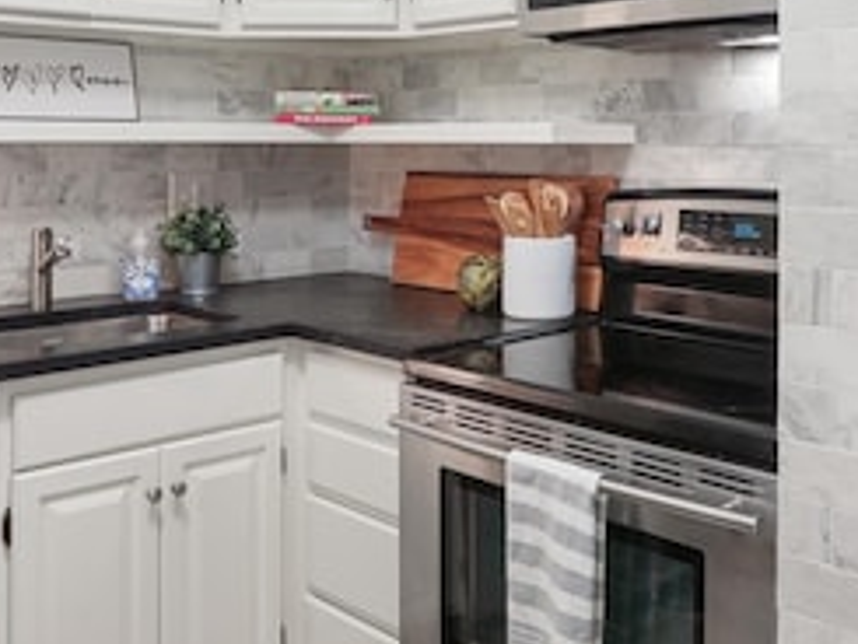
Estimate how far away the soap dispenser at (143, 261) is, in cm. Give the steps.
Edges: (141, 229), (141, 301)
Real size: about 18.7 cm
Apparent size = 301 - 229 = 72 px
Focal length: about 1050 px
Distance = focal length * real size / apparent size = 1050 * 18.7 / 72 = 272.7 cm
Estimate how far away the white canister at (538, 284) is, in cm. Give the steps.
Edges: (538, 236), (538, 323)
Real size: about 20.2 cm
Apparent size = 323 - 236 = 87 px
Distance = focal length * real size / apparent size = 1050 * 20.2 / 87 = 243.8 cm
